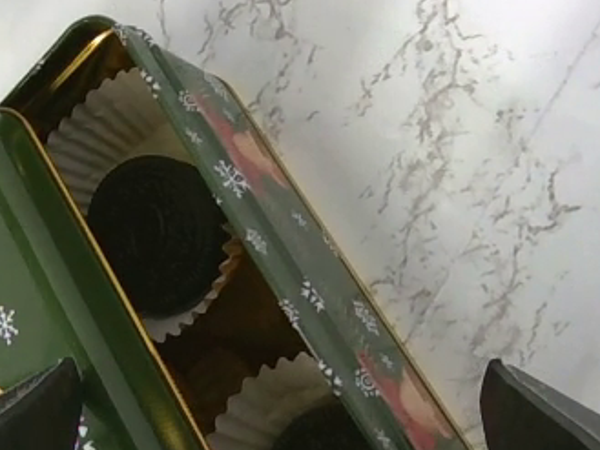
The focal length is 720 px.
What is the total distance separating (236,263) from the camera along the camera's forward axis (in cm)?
18.2

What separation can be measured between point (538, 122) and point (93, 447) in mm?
135

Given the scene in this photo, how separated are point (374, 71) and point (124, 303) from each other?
0.099 meters

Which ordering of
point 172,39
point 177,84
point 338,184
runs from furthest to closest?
point 172,39 → point 338,184 → point 177,84

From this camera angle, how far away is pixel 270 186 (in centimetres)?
18.9

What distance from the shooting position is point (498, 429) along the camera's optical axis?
0.140 metres

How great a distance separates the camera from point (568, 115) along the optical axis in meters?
0.186

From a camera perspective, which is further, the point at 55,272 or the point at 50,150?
the point at 50,150

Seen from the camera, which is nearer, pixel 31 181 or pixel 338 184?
pixel 31 181

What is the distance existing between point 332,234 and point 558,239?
0.062 metres

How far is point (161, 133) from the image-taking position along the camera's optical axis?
0.641 feet

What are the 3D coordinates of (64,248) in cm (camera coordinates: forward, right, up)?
(16.0, -5.3, -0.5)

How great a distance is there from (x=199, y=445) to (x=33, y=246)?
58mm

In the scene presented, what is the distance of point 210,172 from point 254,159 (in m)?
0.029

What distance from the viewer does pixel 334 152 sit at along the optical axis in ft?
0.691

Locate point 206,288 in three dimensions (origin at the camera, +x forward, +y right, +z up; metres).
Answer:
(0.180, -0.024, -0.016)

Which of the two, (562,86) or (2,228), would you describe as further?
(562,86)

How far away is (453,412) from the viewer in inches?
7.44

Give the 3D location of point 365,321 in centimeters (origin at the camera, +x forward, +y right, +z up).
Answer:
(18.3, 1.7, -2.5)

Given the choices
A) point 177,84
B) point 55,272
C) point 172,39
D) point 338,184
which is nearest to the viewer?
point 55,272

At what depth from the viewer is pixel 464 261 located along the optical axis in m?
0.192

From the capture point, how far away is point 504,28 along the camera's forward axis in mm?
195

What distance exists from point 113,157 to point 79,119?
1.3 cm
